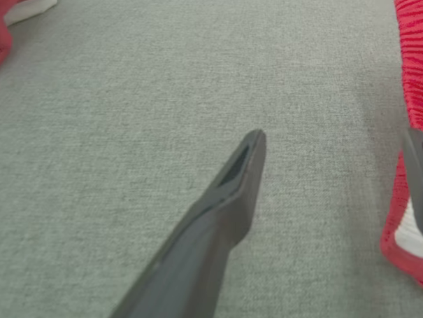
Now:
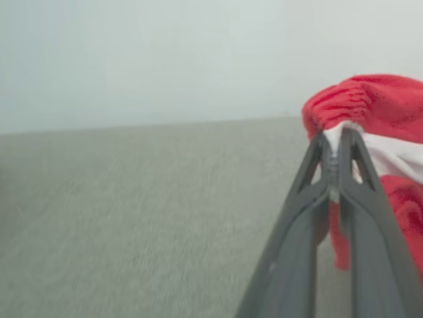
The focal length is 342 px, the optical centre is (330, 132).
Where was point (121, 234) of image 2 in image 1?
[183, 55]
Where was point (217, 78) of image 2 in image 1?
out of view
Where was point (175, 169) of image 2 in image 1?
[239, 10]
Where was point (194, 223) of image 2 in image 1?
[259, 55]
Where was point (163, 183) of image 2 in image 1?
[226, 19]
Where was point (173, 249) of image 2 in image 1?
[237, 74]
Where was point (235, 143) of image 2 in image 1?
out of view
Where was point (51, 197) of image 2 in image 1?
[113, 20]
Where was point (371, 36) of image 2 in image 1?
out of view
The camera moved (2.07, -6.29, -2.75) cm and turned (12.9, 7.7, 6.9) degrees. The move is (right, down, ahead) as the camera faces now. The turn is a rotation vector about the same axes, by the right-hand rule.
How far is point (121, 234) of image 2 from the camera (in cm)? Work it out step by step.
In image 1: (183, 55)
Lens distortion: small
Corrected for the turn = (183, 55) rotated by (-12.9, -7.7, -6.9) degrees = (124, 152)
Parallax in y = 152 - 234 = -82 px
Pixels from centre = 152 - 132 = 20 px
Depth = (focal length * move down - pixels from centre * move ahead) / parallax = (342 * (-6.29) - 20 * (-2.75)) / (-82) = (-2151.18 - (-55)) / (-82) = -2096.18 / (-82) = 25.6 cm
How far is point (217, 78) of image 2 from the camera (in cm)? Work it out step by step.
In image 1: out of view, so can't triangulate
Depth: about 58.2 cm
